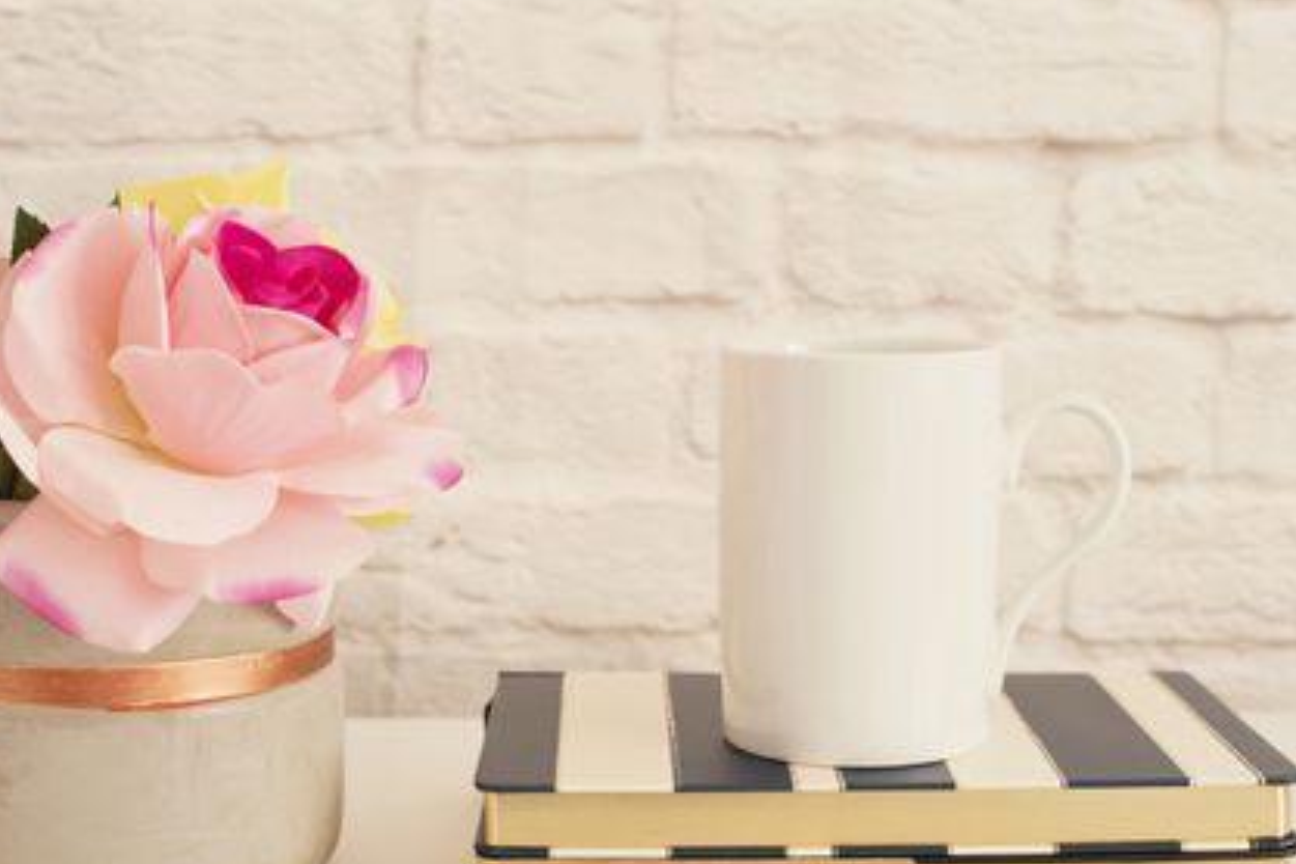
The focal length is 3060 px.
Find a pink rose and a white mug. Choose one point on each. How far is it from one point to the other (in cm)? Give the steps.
Pink rose: pixel (194, 421), depth ≈ 73.2 cm
White mug: pixel (874, 548), depth ≈ 78.6 cm
Offset in the image plane ≈ 17.0 cm
Depth offset = 78.6 - 73.2 = 5.4 cm
Straight-line distance = √(offset in the image plane² + depth offset²) = √(17.0² + 5.4²) = 17.8 cm
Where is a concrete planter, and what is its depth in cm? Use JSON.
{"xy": [97, 762], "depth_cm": 75.6}
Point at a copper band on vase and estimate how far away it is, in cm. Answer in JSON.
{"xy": [119, 679], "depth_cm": 75.5}
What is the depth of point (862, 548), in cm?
78.6
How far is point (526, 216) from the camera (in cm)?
101.7
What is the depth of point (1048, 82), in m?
1.017
